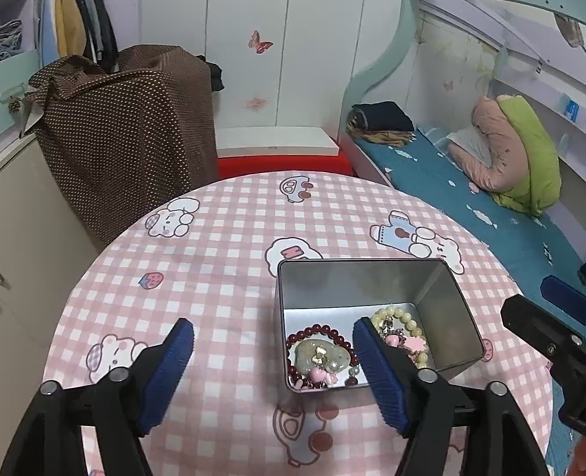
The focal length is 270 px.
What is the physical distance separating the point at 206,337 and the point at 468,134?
63.77 inches

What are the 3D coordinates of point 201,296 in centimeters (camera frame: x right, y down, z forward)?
(-8.5, 5.4, 23.7)

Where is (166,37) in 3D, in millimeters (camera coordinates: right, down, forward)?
(-611, -1037, 962)

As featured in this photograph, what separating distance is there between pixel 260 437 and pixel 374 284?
15.2 cm

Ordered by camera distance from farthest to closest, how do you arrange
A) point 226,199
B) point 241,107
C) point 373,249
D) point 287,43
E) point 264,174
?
point 241,107 → point 287,43 → point 264,174 → point 226,199 → point 373,249

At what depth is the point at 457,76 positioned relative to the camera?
4.285ft

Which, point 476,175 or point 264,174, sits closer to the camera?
point 264,174

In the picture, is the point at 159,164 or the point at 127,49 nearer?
the point at 159,164

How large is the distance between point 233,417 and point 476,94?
86.54 inches

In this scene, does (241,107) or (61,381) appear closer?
(61,381)

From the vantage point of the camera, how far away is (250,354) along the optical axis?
0.20 meters

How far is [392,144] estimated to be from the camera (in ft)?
4.31

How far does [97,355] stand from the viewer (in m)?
0.17

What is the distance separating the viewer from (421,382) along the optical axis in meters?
0.07

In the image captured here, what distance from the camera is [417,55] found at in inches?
48.05

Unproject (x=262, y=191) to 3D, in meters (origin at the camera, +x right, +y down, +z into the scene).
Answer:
(-0.043, -0.065, 0.370)

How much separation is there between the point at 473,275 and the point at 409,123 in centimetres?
126.6

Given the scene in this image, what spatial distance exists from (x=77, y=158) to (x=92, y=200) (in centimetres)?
17.9

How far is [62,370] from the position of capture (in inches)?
5.95

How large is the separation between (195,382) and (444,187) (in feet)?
4.03

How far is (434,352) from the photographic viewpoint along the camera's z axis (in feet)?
0.66

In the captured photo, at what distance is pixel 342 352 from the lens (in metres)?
0.20

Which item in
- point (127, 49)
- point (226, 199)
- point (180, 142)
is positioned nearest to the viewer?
point (226, 199)
